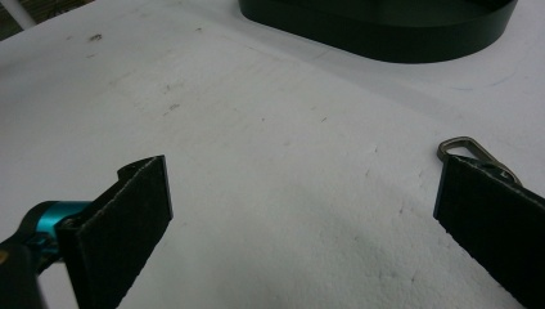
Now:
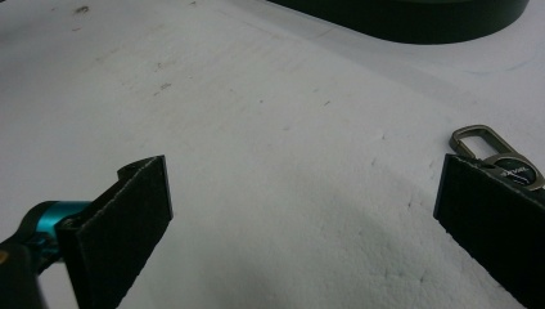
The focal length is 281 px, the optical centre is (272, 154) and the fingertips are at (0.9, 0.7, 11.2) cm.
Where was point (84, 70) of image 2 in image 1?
[98, 93]
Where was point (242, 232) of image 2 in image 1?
[247, 239]
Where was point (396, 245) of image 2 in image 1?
[389, 248]
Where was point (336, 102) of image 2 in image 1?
[332, 118]
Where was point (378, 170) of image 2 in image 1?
[372, 180]
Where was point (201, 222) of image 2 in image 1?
[208, 230]
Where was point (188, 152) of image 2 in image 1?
[195, 167]
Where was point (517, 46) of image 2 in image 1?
[498, 64]
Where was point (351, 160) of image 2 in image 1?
[347, 171]
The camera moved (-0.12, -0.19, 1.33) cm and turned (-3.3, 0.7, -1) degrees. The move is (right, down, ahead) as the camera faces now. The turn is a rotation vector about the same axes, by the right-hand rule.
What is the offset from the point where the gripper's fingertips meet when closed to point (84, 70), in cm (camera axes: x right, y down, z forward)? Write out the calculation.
Match in image 1: (98, 93)
Lens distortion: small
Corrected for the turn = (98, 93) rotated by (3.3, -0.7, 1) degrees = (92, 72)
Disparity in x = 92 - 84 = 8 px, too small to triangulate
Depth by eye ≈ 25.3 cm
Right of the camera ≈ -17.1 cm
Down from the camera ≈ -7.7 cm
From the fingertips = (right, down, depth) - fingertips = (-17.1, -7.7, 25.3) - (0.9, 0.7, 11.2) = (-18.0, -8.4, 14.1) cm
If I closed now, would that point be between the fingertips? no
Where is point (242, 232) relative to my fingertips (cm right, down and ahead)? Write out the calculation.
Match in image 1: (247, 239)
Lens distortion: small
Corrected for the turn = (247, 239) rotated by (3.3, -0.7, 1) degrees = (243, 221)
Disparity in y = 221 - 232 = -11 px
Pixels from centre = 221 - 154 = 67 px
Depth = (focal length · move down - pixels from centre · move ahead) / disparity = (281 · (-0.19) - 67 · 1.33) / (-11) = (-53.39 - 89.11) / (-11) = -142.5 / (-11) = 13.0 cm
Right of the camera = (x - centre x) · depth / focal length = (242 - 272) · 13.0 / 281 = -1.4 cm
Down from the camera = (y - centre y) · depth / focal length = (232 - 154) · 13.0 / 281 = 3.6 cm
From the fingertips = (right, down, depth) - fingertips = (-1.4, 3.6, 13.0) - (0.9, 0.7, 11.2) = (-2.3, 2.9, 1.8) cm
If I closed now, would that point be between the fingertips? no
